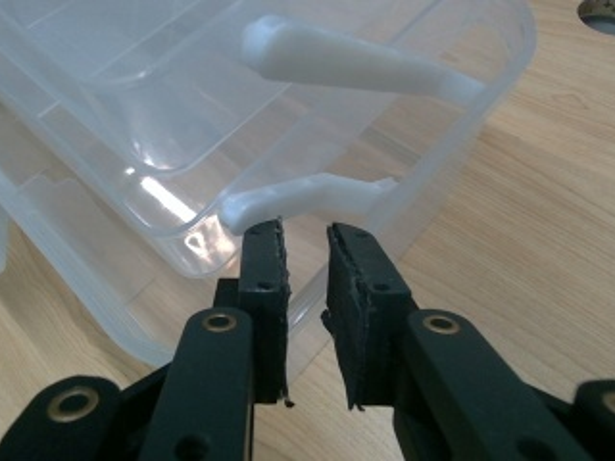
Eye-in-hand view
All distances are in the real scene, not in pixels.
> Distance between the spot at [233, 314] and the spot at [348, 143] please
20.6 centimetres
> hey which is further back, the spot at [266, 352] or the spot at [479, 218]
the spot at [479, 218]
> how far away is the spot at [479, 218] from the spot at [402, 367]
18.2 centimetres
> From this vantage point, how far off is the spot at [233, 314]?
7.4 centimetres
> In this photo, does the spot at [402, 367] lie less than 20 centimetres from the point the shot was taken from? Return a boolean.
true
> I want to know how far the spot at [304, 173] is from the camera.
25.2 centimetres
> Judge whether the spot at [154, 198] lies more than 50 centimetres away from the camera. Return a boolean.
false
